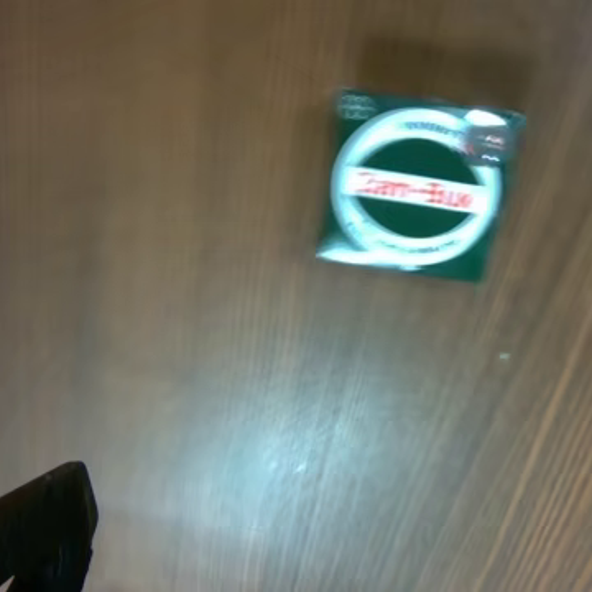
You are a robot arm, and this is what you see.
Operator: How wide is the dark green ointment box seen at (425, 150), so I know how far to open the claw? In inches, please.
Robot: 2.5 in.
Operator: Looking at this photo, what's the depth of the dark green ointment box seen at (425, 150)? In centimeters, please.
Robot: 18.5 cm.
